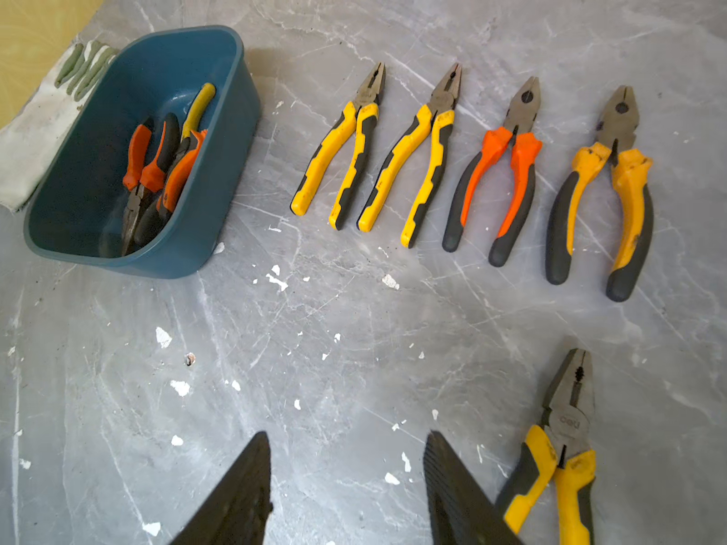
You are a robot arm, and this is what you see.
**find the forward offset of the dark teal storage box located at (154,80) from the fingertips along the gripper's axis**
33.4 centimeters

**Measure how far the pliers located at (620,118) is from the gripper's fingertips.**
30.3 centimeters

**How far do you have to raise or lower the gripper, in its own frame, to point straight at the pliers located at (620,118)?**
up: 8.3 centimeters

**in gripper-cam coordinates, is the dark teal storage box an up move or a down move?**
up

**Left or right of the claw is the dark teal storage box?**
left

